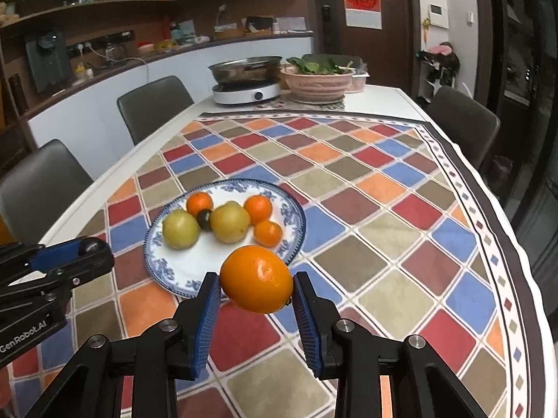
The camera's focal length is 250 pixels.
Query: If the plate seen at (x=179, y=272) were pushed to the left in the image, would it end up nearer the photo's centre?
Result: No
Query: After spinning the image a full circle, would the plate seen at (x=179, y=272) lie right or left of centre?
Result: Left
